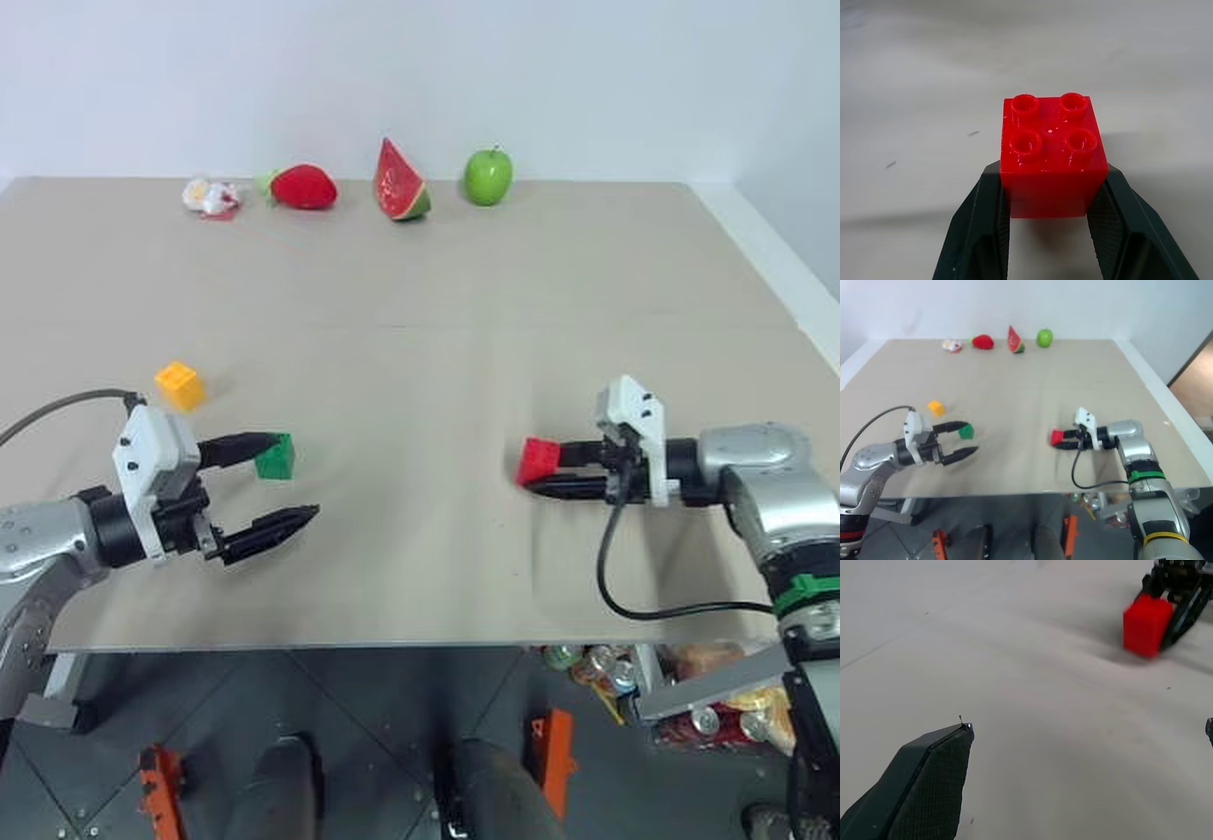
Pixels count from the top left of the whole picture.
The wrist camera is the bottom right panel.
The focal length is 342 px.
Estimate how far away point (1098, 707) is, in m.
0.262
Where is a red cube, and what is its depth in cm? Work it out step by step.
Pixel: (1146, 624)
Edge pixels: (1133, 653), (1154, 597)
Span in pixels = √((1154 − 1133)² + (653 − 597)²) = 60 px
True span ≈ 5.2 cm
Distance = focal length × true span / span in pixels = 342 × 5.2 / 60 = 29.6 cm
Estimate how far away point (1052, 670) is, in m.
0.304
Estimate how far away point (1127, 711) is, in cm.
25.7
